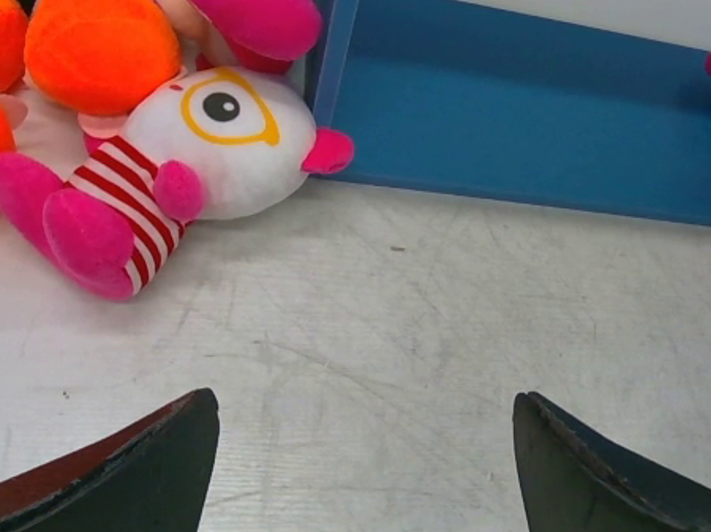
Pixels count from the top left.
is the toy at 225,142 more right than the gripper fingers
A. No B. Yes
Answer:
A
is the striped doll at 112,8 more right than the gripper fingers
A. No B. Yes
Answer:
A
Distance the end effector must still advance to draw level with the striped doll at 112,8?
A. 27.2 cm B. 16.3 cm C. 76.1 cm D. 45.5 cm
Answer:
A
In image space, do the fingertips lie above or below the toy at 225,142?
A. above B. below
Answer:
B
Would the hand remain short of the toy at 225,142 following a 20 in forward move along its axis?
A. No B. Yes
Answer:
A
